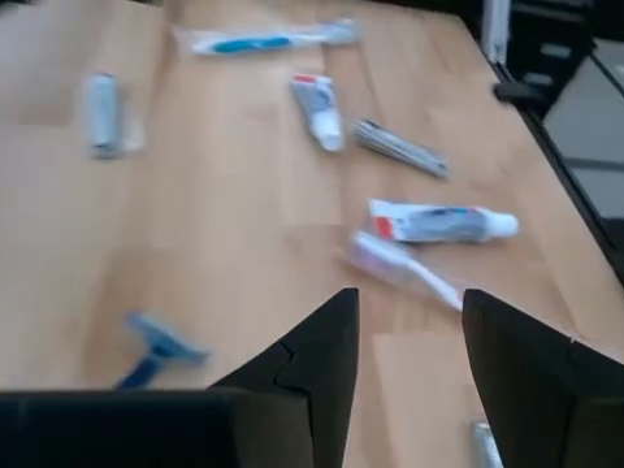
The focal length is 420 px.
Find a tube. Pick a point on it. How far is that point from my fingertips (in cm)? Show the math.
Where the fingertips would meet: at (414, 311), depth ≈ 11.0 cm
Tube: at (404, 222), depth ≈ 28.0 cm
Forward = object depth − fingertip depth = 28.0 − 11.0 = 17.0 cm
Right of the fingertips ≈ 1.0 cm
Down from the fingertips ≈ -2.9 cm
Total distance = √(forward² + right² + down²) = √(17.0² + 1.0² + (-2.9)²) = 17.3 cm
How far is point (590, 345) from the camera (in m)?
0.268
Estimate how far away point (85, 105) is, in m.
0.295
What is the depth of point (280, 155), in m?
0.309
